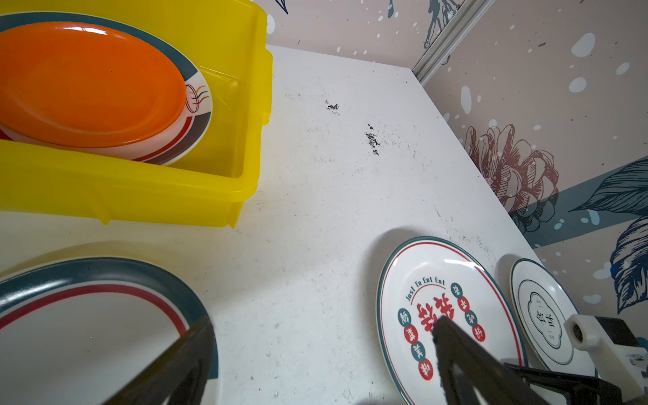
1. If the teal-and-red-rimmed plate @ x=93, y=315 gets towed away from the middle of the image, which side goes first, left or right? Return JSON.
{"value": "left"}
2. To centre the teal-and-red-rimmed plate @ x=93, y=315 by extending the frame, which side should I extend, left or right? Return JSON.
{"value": "left"}
